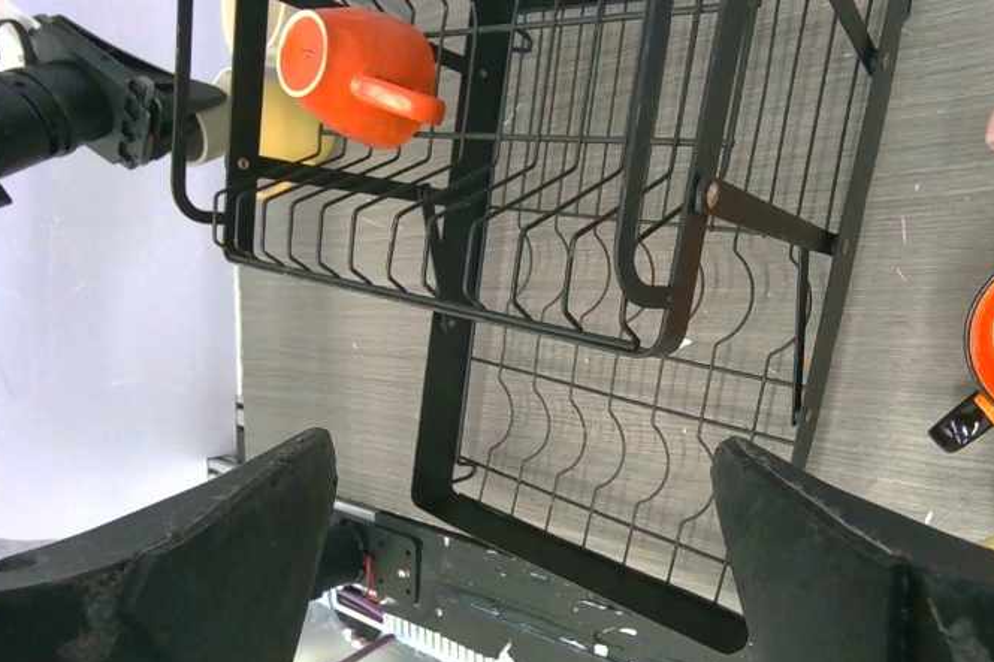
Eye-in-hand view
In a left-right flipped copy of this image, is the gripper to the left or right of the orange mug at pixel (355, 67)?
Left
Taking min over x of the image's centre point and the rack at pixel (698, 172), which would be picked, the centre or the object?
The centre
